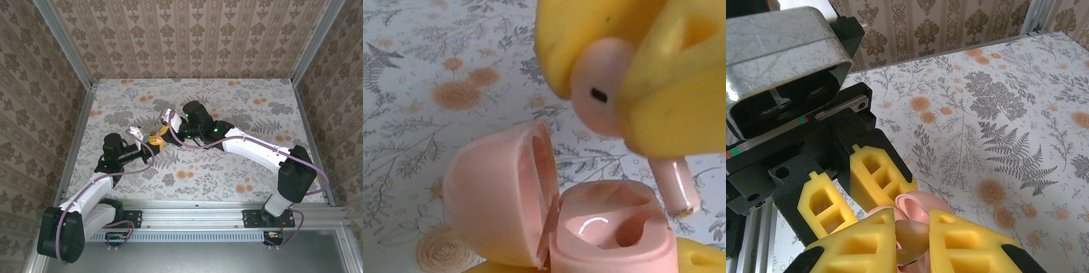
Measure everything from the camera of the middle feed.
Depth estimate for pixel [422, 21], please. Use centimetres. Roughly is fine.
approximately 55 cm
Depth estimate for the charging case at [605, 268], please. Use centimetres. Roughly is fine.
approximately 6 cm
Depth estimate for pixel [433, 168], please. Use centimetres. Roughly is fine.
approximately 37 cm
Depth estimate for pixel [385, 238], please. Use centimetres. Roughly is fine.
approximately 32 cm
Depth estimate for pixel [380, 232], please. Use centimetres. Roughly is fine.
approximately 32 cm
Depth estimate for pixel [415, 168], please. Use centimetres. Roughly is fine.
approximately 37 cm
